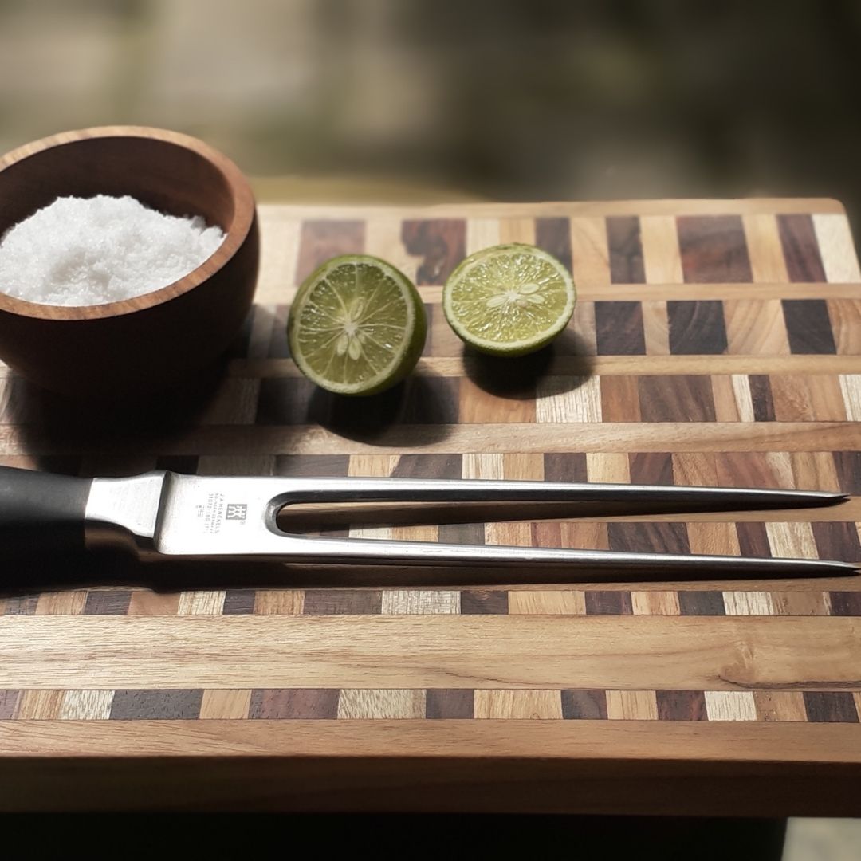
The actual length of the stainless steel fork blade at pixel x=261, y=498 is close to 19 cm.
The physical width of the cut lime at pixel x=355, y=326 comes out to 4 cm.
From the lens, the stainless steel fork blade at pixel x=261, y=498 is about 40 cm away.
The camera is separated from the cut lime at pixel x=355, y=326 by 43 cm.
